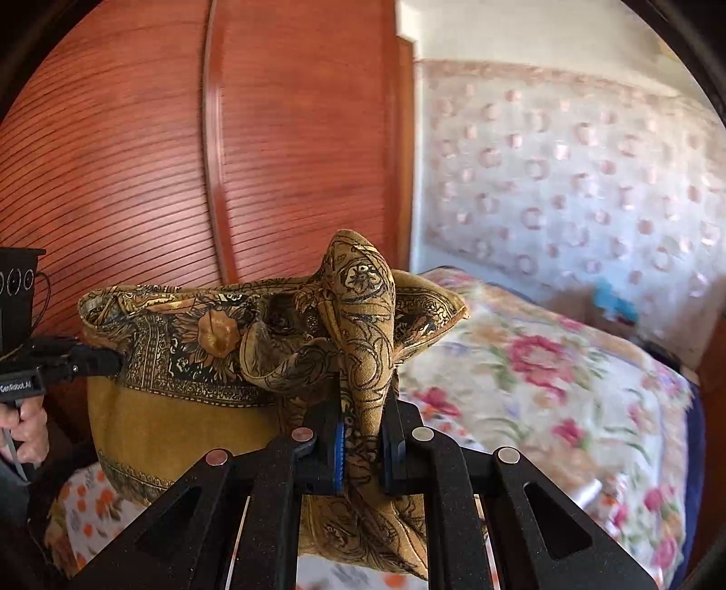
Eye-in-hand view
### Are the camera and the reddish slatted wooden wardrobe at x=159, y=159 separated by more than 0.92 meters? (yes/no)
no

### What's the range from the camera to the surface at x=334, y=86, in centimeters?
68.1 centimeters

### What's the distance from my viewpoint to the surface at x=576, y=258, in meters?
1.342 meters

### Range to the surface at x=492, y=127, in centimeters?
139.8 centimeters

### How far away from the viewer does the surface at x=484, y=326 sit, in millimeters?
886 millimeters

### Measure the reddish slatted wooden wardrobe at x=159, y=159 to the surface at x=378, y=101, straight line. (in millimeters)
768 millimeters

